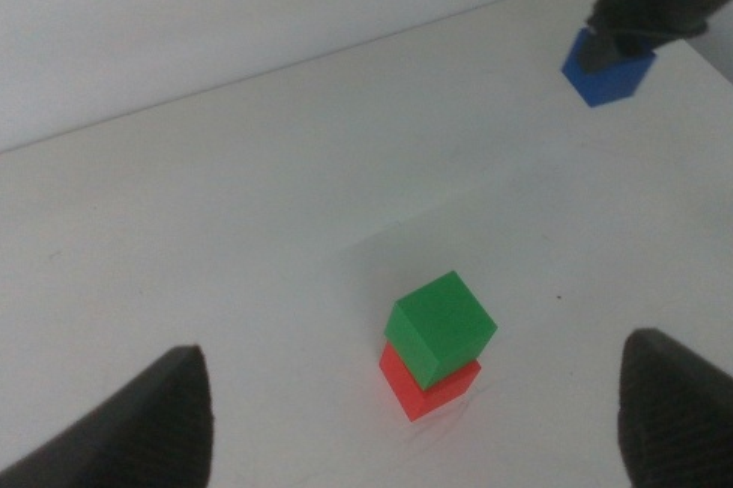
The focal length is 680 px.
the red cube from gripper fingertips (centimetres) = 34
